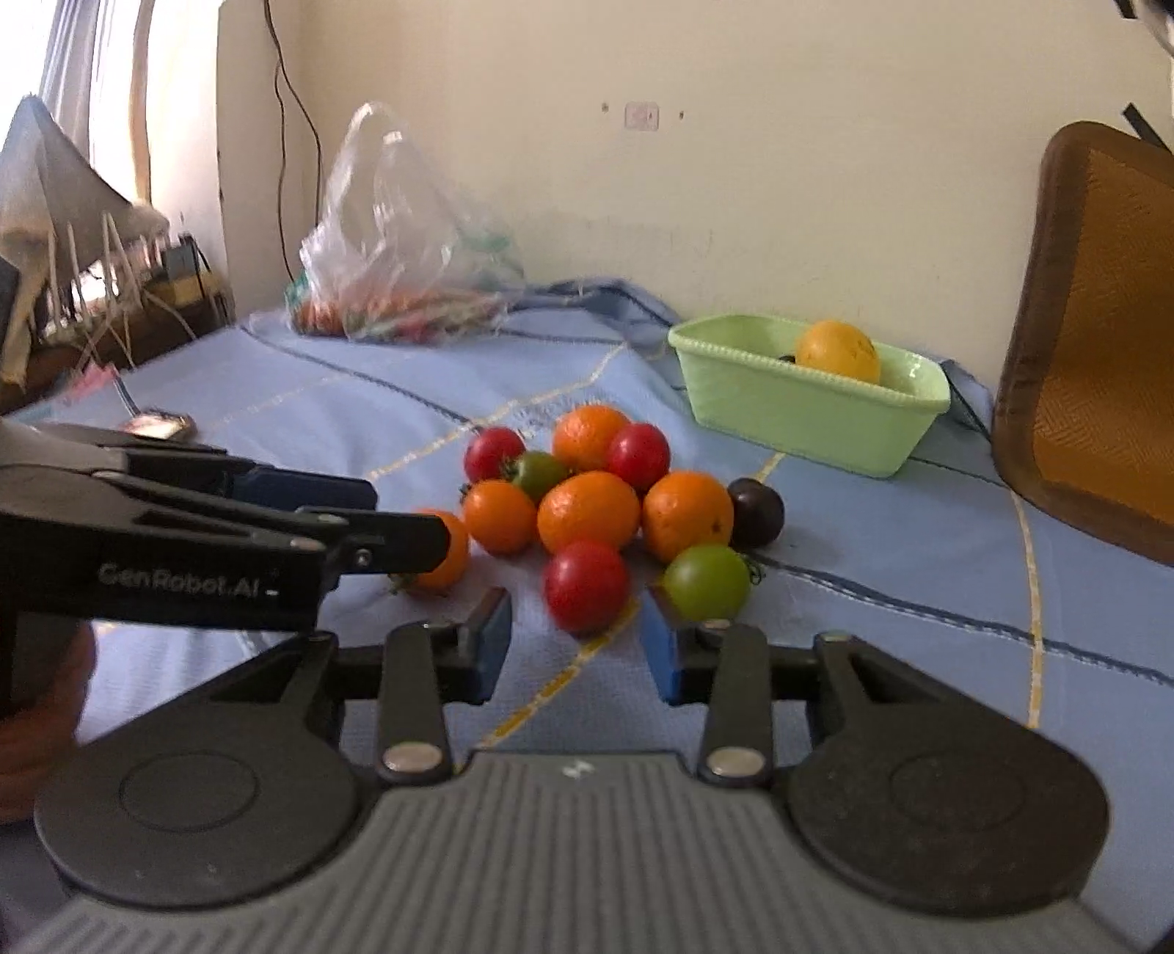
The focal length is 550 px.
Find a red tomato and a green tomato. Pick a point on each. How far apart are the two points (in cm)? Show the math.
Red tomato: pixel (585, 585), depth ≈ 17.0 cm
Green tomato: pixel (706, 582), depth ≈ 17.0 cm
Difference across the image ≈ 3.9 cm
Depth difference = 17.0 − 17.0 = 0.0 cm
Straight-line distance = √(difference across the image² + depth difference²) = √(3.9² + 0.0²) = 3.9 cm
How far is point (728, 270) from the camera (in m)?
0.441
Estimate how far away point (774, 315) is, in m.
0.437
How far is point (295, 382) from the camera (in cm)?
38.6
